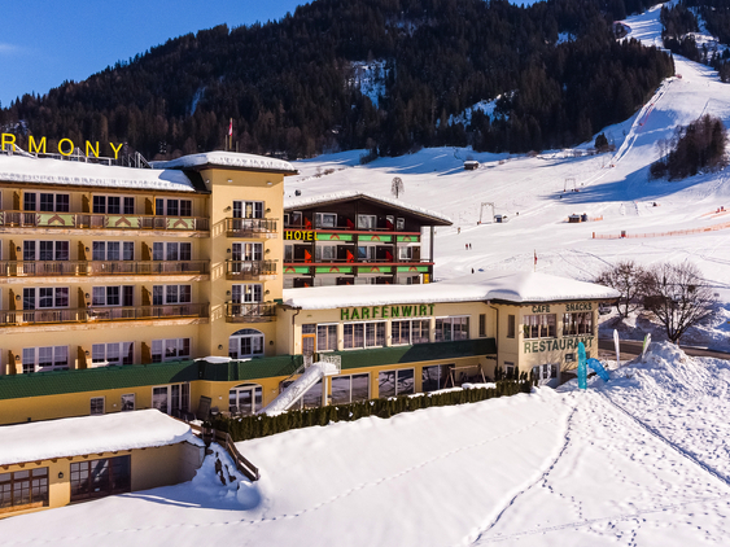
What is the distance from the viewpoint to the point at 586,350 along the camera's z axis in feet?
144

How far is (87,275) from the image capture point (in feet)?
111

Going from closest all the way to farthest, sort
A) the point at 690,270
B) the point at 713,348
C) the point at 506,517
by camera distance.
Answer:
the point at 506,517, the point at 713,348, the point at 690,270

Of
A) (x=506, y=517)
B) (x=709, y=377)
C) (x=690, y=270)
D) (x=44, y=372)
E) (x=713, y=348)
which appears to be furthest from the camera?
(x=690, y=270)

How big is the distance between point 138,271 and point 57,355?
18.2 feet

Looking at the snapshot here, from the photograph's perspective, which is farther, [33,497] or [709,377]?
[709,377]

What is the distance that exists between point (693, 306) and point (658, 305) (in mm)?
2668

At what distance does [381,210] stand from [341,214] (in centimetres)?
315

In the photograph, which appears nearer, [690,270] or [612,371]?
[612,371]

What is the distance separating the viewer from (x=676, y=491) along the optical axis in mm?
25541

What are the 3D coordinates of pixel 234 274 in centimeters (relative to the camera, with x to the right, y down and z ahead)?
(-706, 3, 3678)

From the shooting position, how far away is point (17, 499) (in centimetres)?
2813

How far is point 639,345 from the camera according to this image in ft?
168

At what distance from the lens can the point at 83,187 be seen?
33.7 m

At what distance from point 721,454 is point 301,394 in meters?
20.0

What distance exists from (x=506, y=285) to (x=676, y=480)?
18.4 metres

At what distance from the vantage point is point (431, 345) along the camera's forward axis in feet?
135

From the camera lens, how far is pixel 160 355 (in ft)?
120

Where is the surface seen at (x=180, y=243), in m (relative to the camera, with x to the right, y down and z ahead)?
(-9.91, -1.65, 36.81)

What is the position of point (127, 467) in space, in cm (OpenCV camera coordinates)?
(-1039, 852, 3016)

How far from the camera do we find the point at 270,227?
38005mm

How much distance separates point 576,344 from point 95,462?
29.2 m

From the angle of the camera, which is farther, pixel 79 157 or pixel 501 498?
pixel 79 157
